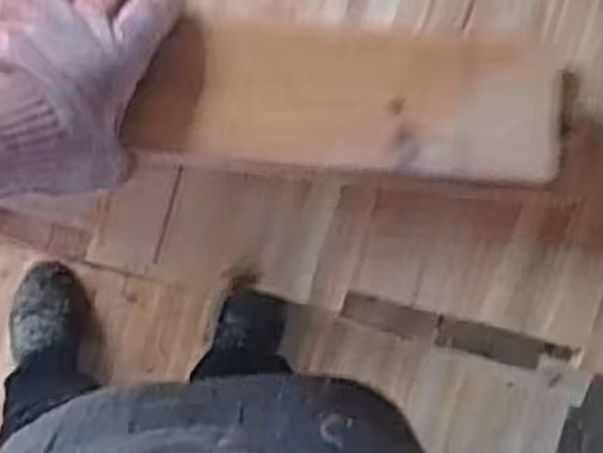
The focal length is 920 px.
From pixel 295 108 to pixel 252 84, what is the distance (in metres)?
0.03

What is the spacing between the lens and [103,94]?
0.48 m

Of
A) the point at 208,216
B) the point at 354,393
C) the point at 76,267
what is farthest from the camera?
the point at 76,267

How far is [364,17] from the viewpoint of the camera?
58.6 centimetres

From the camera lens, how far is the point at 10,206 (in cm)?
60.4

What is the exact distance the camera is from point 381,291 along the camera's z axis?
0.60 meters

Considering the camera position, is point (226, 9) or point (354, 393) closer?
point (226, 9)

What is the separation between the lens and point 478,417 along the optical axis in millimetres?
1404

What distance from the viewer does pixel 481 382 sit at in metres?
1.40

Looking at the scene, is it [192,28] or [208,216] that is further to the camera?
[208,216]

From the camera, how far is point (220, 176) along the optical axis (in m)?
0.57

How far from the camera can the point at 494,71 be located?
0.53 meters

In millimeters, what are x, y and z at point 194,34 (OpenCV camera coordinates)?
(-60, -107, 519)

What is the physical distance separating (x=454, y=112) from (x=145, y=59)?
175 millimetres

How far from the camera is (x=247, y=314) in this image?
1322 mm

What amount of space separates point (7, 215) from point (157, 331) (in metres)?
0.76

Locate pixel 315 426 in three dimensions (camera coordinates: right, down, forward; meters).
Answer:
(0.011, 0.154, 0.700)

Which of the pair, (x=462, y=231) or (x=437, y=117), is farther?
(x=462, y=231)

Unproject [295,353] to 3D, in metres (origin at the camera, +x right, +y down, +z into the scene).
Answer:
(-0.010, 0.187, 1.351)

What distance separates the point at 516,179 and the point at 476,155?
2.7 centimetres

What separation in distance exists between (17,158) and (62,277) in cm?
89.2

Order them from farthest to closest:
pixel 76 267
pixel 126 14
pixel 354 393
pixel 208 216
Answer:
1. pixel 76 267
2. pixel 354 393
3. pixel 208 216
4. pixel 126 14

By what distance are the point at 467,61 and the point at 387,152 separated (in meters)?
0.07
